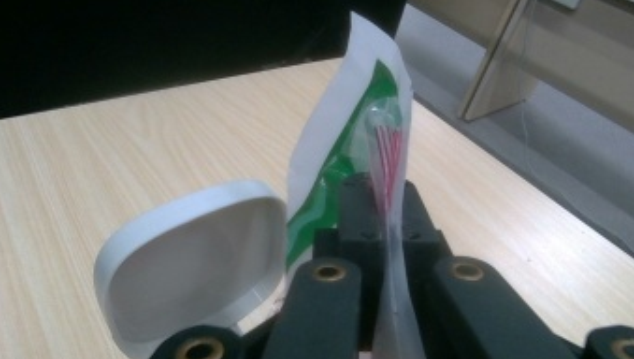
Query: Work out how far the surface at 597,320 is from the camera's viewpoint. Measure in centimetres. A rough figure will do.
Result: 35 centimetres
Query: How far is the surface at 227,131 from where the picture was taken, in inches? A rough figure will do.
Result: 18 inches
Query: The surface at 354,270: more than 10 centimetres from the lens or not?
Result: no
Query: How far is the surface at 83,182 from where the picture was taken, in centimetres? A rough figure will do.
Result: 37 centimetres
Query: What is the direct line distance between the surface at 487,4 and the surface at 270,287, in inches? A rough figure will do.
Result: 63 inches
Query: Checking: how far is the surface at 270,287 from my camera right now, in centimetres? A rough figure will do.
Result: 19 centimetres
